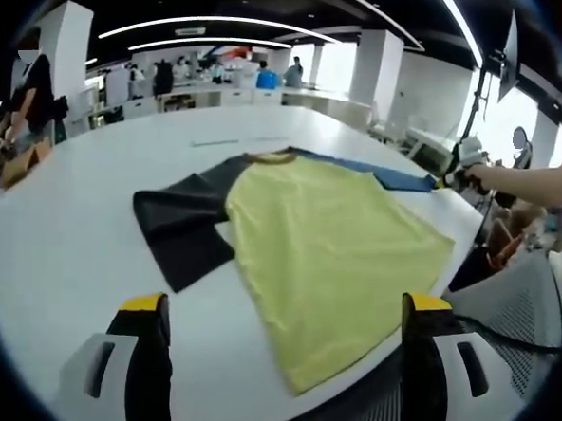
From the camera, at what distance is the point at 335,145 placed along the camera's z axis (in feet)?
2.007

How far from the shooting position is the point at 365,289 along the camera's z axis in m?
0.212

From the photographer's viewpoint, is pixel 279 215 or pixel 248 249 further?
pixel 279 215

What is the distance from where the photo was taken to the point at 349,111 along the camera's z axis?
2.859 m

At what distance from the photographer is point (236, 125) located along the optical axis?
0.665 m

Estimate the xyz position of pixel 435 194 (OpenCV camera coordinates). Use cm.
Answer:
(44.4, -4.6, 45.6)

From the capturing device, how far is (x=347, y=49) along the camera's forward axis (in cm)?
366.6

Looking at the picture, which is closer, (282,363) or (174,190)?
(282,363)

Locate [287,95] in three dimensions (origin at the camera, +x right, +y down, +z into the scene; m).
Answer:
(0.081, -1.604, 2.484)

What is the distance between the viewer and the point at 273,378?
0.421 ft

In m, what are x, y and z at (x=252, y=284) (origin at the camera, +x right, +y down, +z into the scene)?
(-0.031, 0.081, 0.208)

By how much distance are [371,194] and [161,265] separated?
38.2 cm

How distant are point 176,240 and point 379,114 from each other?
4364mm

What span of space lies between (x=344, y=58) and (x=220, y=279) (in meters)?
5.628

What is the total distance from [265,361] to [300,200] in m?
0.252

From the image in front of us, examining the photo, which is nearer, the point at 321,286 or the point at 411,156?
the point at 321,286

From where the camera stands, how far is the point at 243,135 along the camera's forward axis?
58.2cm

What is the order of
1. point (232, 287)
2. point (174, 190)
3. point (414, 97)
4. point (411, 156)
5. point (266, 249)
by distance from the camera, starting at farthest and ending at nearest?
point (414, 97)
point (411, 156)
point (174, 190)
point (266, 249)
point (232, 287)

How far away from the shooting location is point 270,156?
0.455 meters

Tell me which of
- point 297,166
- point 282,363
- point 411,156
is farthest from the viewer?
point 411,156

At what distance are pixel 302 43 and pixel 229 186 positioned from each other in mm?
6611

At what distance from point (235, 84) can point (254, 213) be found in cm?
259.2

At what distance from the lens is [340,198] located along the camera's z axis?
14.01 inches
